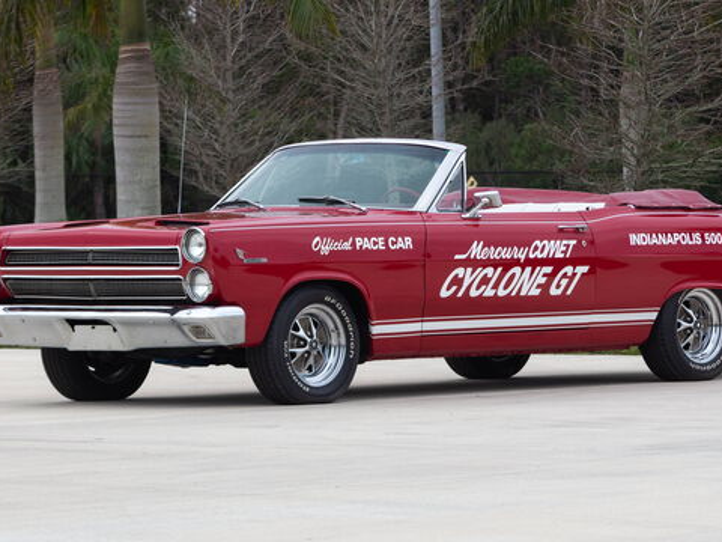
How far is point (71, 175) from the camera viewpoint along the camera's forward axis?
55506mm

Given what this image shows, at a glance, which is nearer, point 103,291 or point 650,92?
point 103,291

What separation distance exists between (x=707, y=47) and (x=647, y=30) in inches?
75.4

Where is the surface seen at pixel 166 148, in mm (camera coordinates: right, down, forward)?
(-4939, -3109, 53900)

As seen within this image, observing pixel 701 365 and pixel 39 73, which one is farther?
pixel 39 73

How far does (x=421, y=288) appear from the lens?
13.1 m

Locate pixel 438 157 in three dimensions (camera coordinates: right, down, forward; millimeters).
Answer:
(505, -741, 13837)

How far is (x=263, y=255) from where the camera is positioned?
12.3 meters

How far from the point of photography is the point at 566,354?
18.5 meters

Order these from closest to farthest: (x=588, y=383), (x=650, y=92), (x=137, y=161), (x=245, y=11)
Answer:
1. (x=588, y=383)
2. (x=137, y=161)
3. (x=650, y=92)
4. (x=245, y=11)

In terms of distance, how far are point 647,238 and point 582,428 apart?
3579mm

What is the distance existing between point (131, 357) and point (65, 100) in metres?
35.2

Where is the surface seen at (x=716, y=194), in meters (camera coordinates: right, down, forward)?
(9.50, -2.03, 56.54)

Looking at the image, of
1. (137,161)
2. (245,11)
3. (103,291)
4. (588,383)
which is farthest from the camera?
(245,11)

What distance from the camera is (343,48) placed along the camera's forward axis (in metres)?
39.6

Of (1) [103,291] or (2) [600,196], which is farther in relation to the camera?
(2) [600,196]

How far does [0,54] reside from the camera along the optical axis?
24.4 m

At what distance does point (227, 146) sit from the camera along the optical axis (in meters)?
40.5

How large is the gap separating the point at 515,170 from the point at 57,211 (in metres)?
23.4

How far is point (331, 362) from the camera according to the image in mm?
12833

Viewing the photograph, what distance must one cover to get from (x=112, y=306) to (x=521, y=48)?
4920 cm

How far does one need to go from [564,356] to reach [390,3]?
19.5 meters

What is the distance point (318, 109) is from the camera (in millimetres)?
48929
